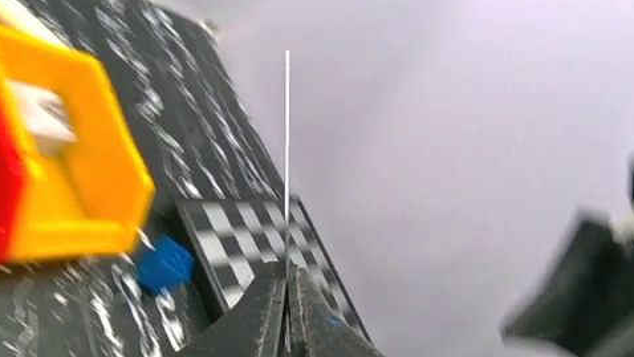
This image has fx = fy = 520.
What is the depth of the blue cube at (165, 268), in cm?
49.3
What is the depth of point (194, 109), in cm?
76.3
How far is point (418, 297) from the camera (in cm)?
82.3
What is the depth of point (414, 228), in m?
0.825
